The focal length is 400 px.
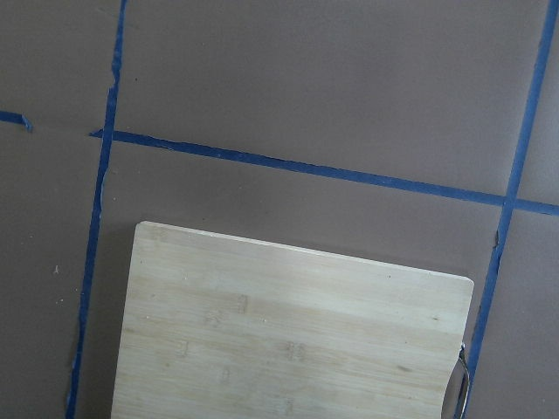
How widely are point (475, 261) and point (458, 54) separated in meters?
0.201

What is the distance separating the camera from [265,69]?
39.1 centimetres

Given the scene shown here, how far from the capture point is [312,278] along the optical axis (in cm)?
39.2

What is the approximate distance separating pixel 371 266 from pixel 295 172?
4.63 inches

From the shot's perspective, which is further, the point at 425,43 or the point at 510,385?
the point at 510,385

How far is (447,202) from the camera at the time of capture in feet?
1.295

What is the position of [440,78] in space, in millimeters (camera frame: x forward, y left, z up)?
(385, -153, 124)

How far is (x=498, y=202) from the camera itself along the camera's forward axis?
0.393m

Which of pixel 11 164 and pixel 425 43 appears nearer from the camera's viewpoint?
pixel 425 43

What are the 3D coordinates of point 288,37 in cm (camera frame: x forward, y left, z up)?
(38.8, -0.8, 16.4)

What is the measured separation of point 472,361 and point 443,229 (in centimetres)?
13.9

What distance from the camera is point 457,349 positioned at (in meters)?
0.392

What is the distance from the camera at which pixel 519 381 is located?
1.336 ft

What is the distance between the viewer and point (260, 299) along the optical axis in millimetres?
395

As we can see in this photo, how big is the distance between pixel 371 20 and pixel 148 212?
28.7 cm

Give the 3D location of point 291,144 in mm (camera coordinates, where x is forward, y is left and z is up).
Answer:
(396, -11, 63)

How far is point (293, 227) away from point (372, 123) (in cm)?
12.7

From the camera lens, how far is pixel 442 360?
394mm

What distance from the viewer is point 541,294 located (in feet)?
1.309

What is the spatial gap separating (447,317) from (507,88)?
0.743 ft
